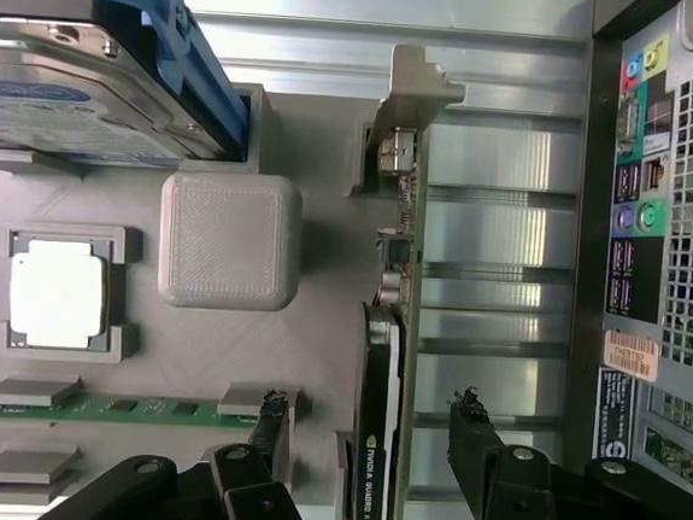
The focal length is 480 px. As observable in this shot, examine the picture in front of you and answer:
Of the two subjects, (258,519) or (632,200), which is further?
(632,200)

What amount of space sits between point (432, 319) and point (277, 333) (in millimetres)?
81

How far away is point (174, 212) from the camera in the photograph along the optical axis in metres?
0.098

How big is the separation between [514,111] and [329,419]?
0.610 feet

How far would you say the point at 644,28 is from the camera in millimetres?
213

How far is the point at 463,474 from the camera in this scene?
126 mm

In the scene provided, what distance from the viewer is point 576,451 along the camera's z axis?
23.5 centimetres

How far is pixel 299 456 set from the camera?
24.3cm

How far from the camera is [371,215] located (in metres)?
0.241

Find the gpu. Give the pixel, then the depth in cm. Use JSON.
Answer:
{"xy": [383, 372], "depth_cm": 16.4}

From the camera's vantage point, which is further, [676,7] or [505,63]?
[505,63]

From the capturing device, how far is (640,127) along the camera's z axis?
211 millimetres

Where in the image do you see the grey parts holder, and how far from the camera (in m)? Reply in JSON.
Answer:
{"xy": [326, 179], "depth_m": 0.240}

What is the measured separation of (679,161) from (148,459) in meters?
0.212

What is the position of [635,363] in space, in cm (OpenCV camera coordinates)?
(12.8, 4.6, 20.6)

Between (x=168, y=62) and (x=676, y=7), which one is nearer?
(x=168, y=62)

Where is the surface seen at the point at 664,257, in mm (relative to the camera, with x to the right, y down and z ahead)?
(131, -1, 193)

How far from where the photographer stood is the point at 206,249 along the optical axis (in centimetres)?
9.8

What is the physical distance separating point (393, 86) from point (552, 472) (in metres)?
0.095
